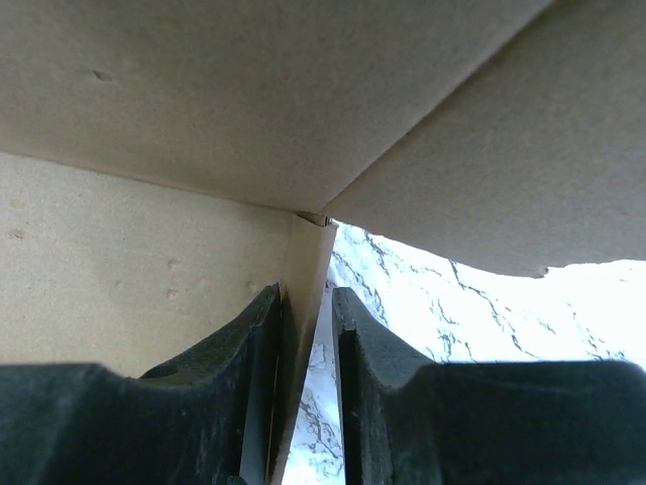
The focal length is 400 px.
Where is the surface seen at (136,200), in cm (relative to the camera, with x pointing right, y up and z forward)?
(-7.3, 1.7, 15.3)

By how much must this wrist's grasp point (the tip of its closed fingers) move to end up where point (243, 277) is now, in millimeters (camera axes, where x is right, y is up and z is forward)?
(-26, 5, 12)

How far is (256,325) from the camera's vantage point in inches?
3.98

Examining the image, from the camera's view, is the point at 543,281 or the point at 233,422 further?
the point at 543,281

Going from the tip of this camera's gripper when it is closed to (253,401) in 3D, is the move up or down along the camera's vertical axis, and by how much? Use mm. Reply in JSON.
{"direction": "down", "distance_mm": 18}

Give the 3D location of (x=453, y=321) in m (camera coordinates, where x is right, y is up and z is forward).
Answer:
(0.056, -0.034, 0.173)

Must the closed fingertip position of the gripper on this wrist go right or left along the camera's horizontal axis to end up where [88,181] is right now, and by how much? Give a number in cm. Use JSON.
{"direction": "left", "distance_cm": 8.4}

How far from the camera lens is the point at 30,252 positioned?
0.489 ft

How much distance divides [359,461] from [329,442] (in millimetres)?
116

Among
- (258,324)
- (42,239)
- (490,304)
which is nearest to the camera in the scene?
(258,324)

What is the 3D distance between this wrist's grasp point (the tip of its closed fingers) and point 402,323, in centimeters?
4.9

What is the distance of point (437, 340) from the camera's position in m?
0.17

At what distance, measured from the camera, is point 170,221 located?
0.510 ft

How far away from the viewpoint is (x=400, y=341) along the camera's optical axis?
0.304ft

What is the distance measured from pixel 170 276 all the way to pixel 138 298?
0.01 m

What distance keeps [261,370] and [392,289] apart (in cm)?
8.3

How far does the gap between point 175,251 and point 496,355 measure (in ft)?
0.47

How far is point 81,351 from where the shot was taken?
15.5cm

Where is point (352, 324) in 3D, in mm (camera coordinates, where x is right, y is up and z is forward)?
(7, -21, 102)

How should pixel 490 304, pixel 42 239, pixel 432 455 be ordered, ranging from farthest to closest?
pixel 490 304 > pixel 42 239 > pixel 432 455

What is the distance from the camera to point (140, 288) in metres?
0.16

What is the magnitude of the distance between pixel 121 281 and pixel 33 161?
0.06m

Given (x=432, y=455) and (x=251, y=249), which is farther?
(x=251, y=249)

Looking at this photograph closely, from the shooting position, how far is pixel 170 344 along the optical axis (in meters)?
0.16

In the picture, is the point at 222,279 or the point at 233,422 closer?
the point at 233,422

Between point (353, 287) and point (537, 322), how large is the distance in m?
0.09

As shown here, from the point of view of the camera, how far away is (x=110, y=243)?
15.3 cm
